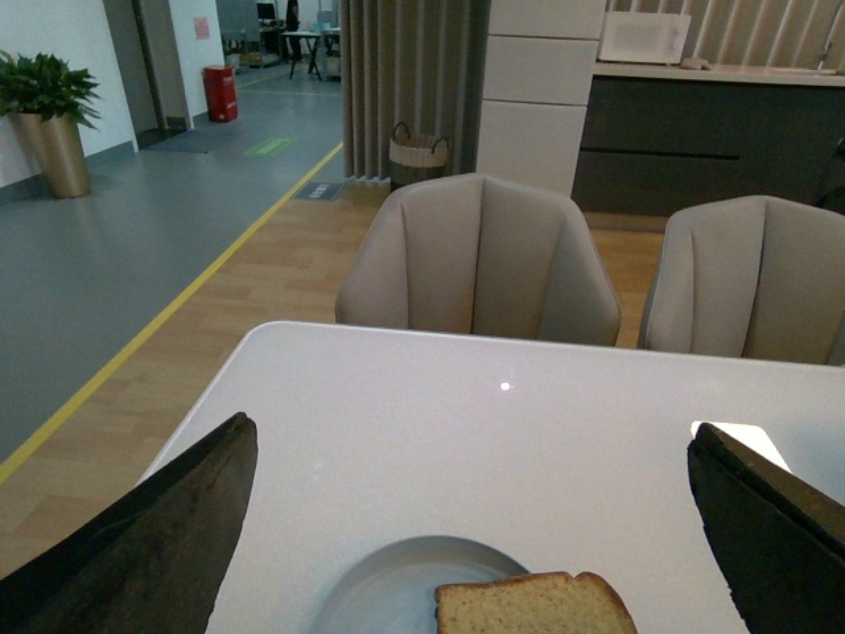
Please say if the plate at (383, 595) is on the left or right of the tool. Answer: left
How far is the bread from where the picture was taken (cm)? No need to be exact. Answer: 40
Is the bread further left than the gripper is? Answer: no
In the direction the gripper is pointing, how far off is the plate at (383, 595) (cm)? No need to be exact. Answer: 19
